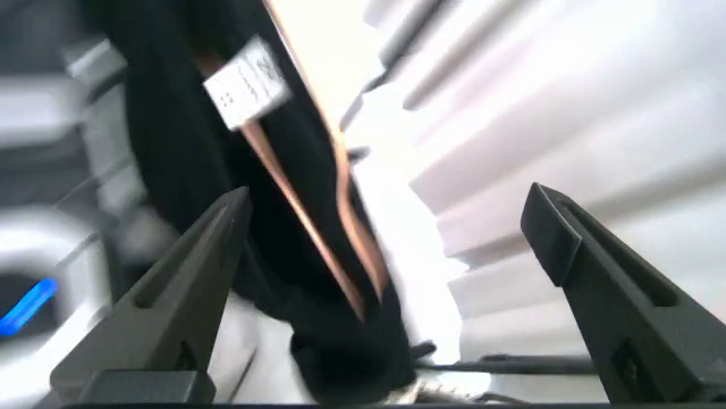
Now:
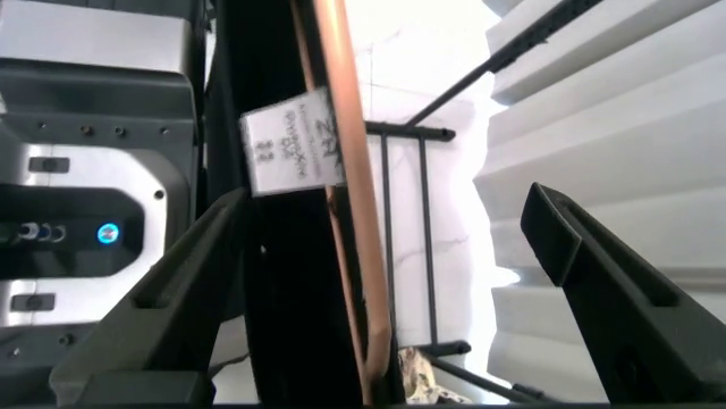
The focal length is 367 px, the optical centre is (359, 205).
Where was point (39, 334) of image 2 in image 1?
out of view
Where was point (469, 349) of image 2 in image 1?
[436, 347]
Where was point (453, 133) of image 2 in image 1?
[369, 149]
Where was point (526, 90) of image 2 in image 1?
[424, 96]
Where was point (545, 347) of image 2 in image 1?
[505, 319]
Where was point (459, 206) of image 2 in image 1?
[395, 214]
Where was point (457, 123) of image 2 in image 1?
[372, 139]
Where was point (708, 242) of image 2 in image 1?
[599, 183]
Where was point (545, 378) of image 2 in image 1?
[513, 348]
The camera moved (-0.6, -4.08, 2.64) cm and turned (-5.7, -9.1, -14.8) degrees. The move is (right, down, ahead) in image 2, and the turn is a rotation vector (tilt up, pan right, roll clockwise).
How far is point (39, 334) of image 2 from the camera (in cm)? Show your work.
Match in image 1: out of view, so can't triangulate
Depth by eye ~ 27.2 cm
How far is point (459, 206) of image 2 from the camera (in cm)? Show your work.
Match in image 1: (395, 214)
Lens distortion: small
With the camera's turn undone = (395, 214) rotated by (5.7, 9.1, 14.8) degrees = (456, 194)
Parallax in y = 194 - 206 = -12 px
Pixels from centre = 194 - 205 = -11 px
Depth = (focal length * move down - pixels from centre * move ahead) / parallax = (367 * (-4.08) - (-11) * 2.64) / (-12) = (-1497.36 - (-29.04)) / (-12) = -1468.32 / (-12) = 122.4 cm
